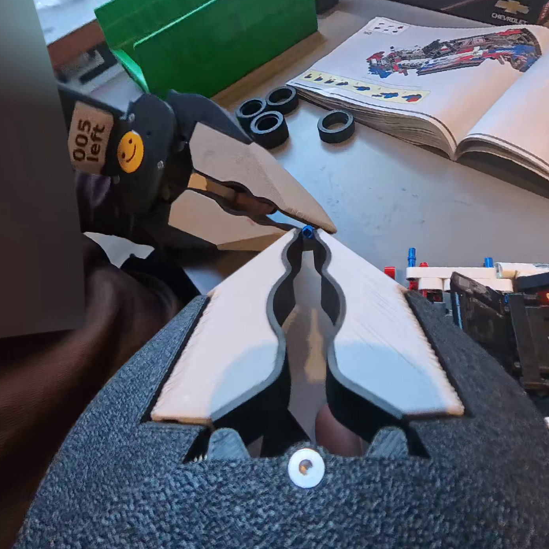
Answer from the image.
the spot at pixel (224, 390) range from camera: 2.8 in
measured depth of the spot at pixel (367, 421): 2.7 in
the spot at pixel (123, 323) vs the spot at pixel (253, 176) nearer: the spot at pixel (253, 176)
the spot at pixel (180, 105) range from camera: 7.6 in
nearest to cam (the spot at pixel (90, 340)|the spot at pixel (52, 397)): the spot at pixel (52, 397)
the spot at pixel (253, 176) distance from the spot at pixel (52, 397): 7.2 in
